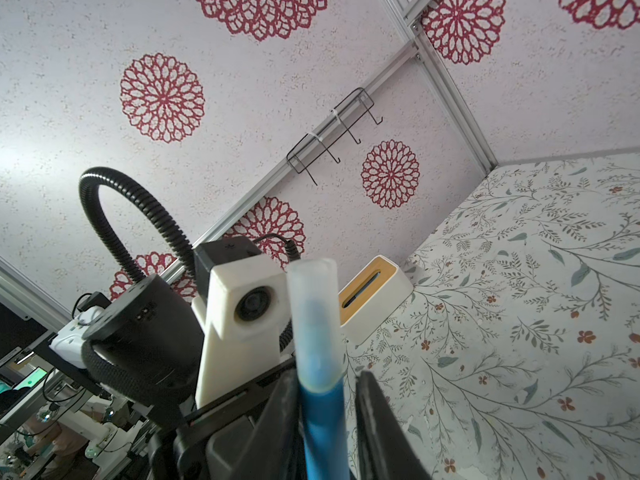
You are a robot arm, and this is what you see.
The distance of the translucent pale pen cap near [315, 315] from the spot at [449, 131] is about 80.7 cm.
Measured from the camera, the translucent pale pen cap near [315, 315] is 8.0 cm away.
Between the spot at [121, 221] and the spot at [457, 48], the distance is 85.2 cm.
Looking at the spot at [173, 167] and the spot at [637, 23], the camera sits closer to the spot at [637, 23].
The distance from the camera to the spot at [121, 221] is 61.4 cm.
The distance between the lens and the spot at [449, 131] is 73.2 cm.
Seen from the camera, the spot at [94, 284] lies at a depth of 62.8 cm.
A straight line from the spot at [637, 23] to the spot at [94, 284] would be 106.9 cm long.
